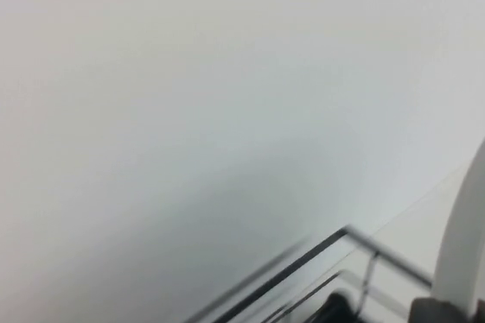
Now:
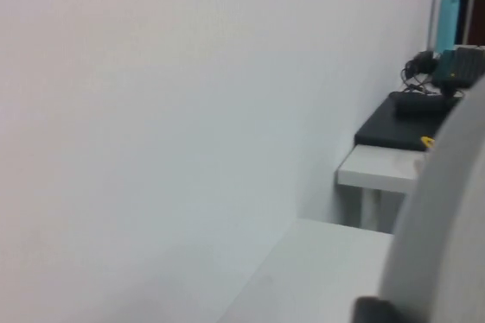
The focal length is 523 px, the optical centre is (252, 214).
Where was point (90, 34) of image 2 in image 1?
out of view
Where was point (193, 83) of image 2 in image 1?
out of view
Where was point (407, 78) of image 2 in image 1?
out of view
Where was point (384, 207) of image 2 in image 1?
out of view
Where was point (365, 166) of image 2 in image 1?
out of view
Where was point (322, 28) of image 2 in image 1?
out of view
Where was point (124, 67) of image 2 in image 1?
out of view
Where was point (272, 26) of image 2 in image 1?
out of view
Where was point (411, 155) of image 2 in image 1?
out of view
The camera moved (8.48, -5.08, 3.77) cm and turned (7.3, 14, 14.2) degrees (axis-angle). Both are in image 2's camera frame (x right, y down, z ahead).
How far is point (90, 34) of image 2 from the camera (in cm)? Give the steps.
Match in image 1: out of view, so can't triangulate
Estimated depth ≈ 42.7 cm
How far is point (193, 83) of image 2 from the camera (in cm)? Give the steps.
Match in image 1: out of view, so can't triangulate
Estimated depth ≈ 56.6 cm
